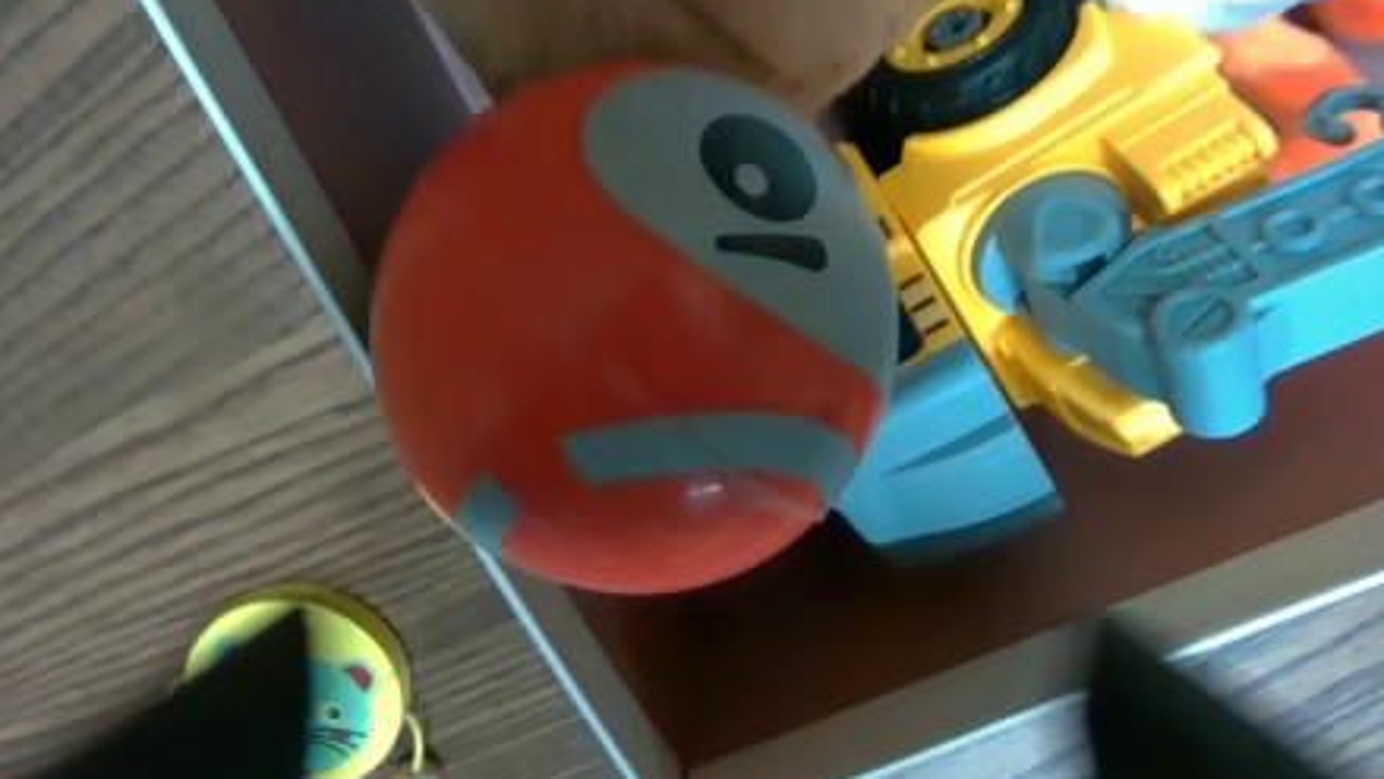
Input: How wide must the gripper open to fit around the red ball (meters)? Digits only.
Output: 0.052
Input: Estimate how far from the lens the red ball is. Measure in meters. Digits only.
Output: 0.092
